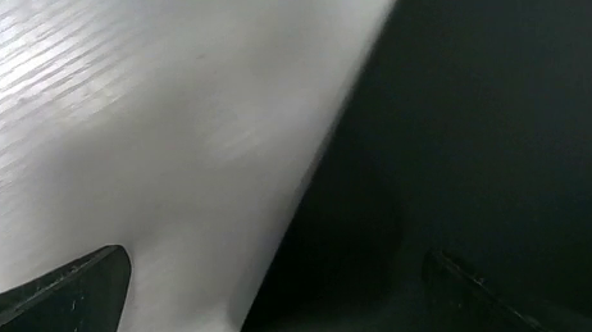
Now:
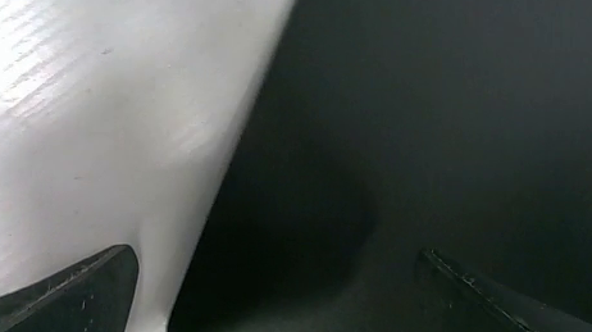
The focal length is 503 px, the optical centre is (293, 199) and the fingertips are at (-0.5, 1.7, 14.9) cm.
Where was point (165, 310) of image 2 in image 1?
[229, 310]
